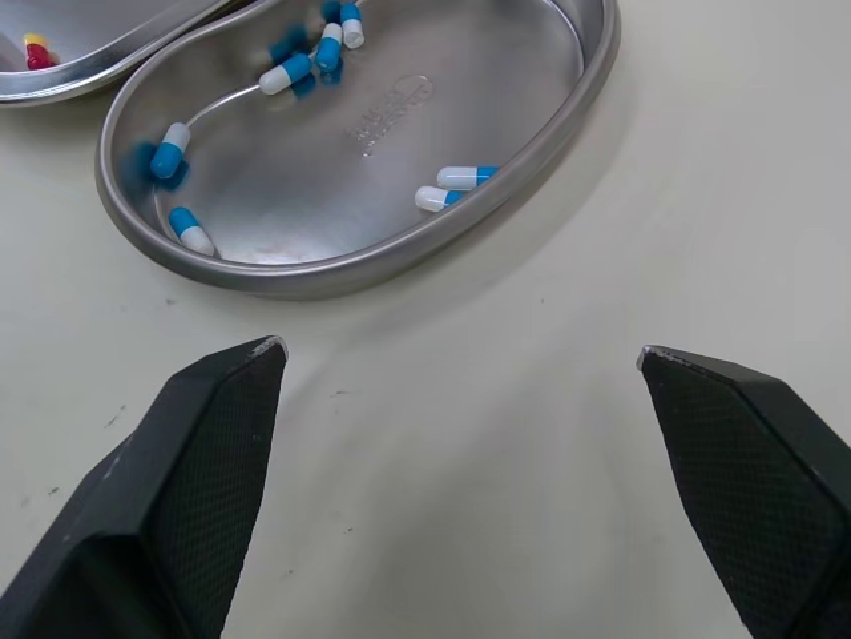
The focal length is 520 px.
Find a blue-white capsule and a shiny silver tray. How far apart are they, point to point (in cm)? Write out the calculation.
Blue-white capsule: pixel (173, 147), depth ≈ 16.8 cm
Shiny silver tray: pixel (299, 187), depth ≈ 17.2 cm
Gap in the image plane ≈ 4.2 cm
Depth gap = 17.2 − 16.8 = 0.4 cm
Total distance = √(gap in the image plane² + depth gap²) = √(4.2² + 0.4²) = 4.2 cm
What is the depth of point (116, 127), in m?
0.15
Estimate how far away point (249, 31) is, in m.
0.17
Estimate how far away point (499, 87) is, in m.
0.18
